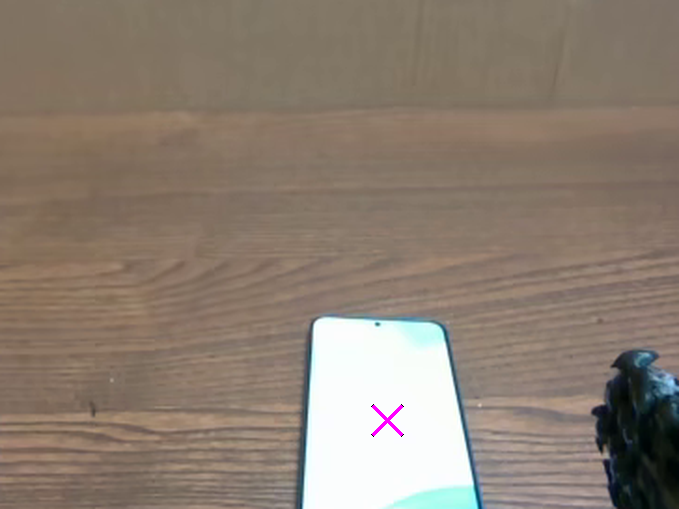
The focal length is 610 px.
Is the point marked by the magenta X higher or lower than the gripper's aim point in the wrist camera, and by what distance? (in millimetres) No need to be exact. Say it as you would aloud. one hundred fifty-two millimetres down
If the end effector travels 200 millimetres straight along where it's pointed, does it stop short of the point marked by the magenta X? nope
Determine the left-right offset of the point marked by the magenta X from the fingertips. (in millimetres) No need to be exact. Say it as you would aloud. fifty-two millimetres to the right
